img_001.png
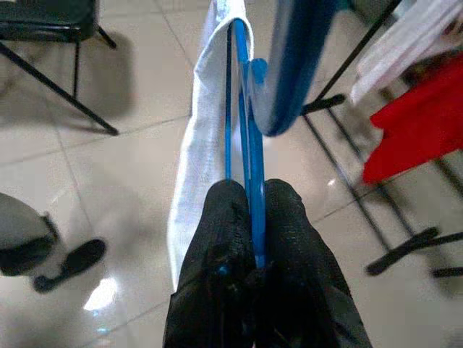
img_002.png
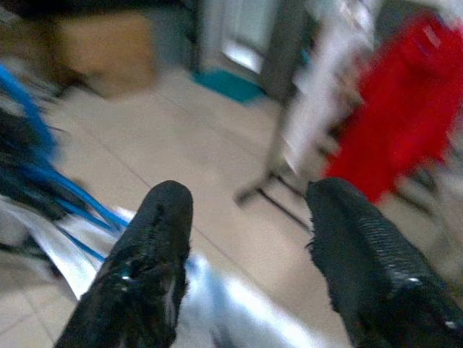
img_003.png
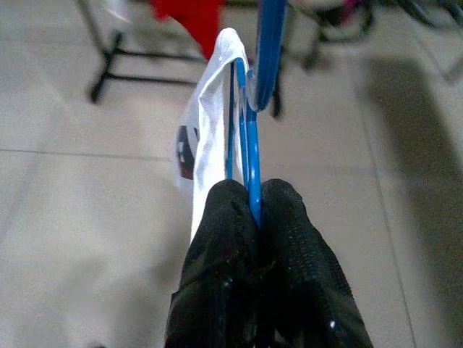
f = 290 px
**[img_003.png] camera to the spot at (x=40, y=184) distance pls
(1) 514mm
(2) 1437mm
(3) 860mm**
3

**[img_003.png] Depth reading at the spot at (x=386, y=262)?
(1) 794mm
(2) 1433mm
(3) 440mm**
1

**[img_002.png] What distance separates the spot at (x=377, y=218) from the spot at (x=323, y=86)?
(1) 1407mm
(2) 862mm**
2

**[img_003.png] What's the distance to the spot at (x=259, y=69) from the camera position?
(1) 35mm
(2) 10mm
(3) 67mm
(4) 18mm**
3

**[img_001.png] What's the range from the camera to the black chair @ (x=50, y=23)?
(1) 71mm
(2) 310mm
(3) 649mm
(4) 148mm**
3

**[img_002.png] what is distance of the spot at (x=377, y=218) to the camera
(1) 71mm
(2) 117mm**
1

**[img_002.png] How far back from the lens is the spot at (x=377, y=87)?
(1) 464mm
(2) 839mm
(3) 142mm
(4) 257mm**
2

